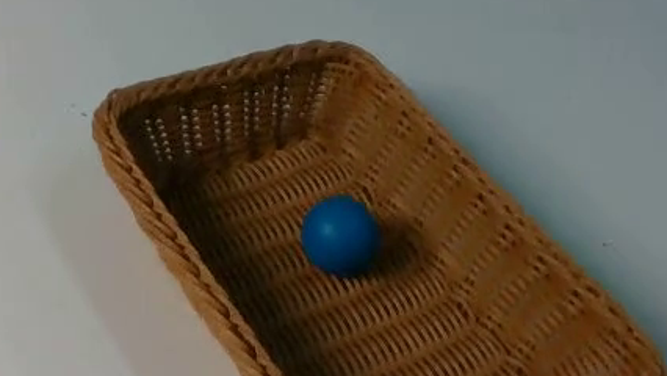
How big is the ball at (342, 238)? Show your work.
Physical size ≈ 4.6 cm
Endpoints: (342, 195), (342, 278)
Size in pixels = 278 - 195 = 83 px
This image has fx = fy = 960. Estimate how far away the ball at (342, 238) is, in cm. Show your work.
Distance = focal length · physical size / size in pixels = 960 · 4.6 / 83 = 53.2 cm
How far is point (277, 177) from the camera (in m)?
0.597
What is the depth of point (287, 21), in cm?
71.9
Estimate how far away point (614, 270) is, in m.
0.598
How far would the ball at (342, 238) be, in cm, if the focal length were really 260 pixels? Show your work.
Distance = focal length · physical size / size in pixels = 260 · 4.6 / 83 = 14.4 cm
